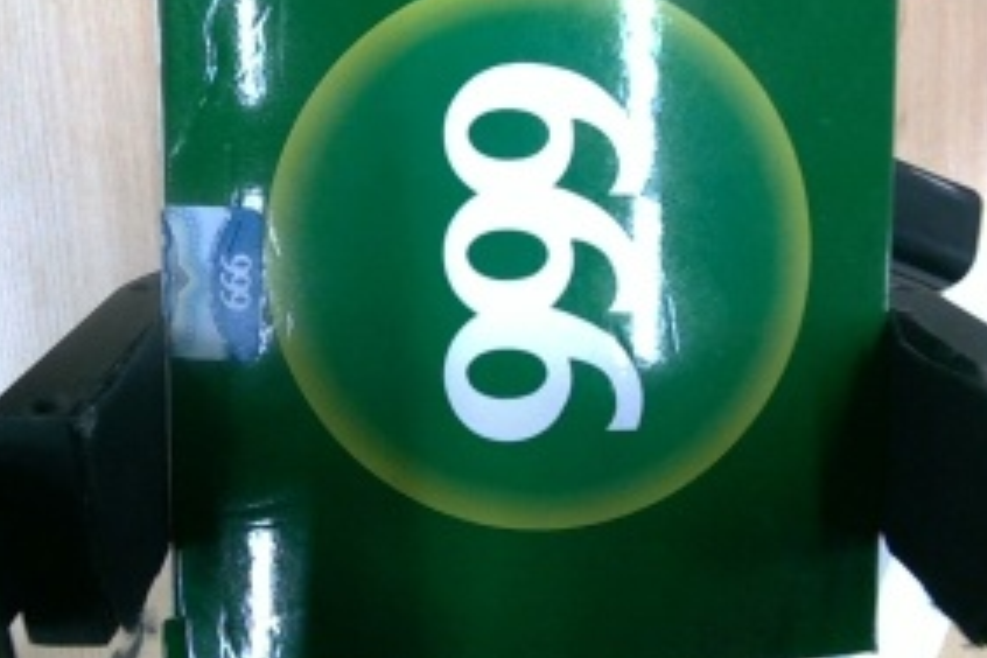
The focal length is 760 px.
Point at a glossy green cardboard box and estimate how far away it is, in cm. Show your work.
Location: (530, 50)
Endpoints: (169, 259), (883, 259)
Apparent span = 883 - 169 = 714 px
True span ≈ 6.3 cm
Distance from the camera = focal length * true span / apparent span = 760 * 6.3 / 714 = 6.7 cm
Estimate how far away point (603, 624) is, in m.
0.069
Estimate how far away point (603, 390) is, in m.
0.067
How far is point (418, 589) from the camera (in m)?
0.068
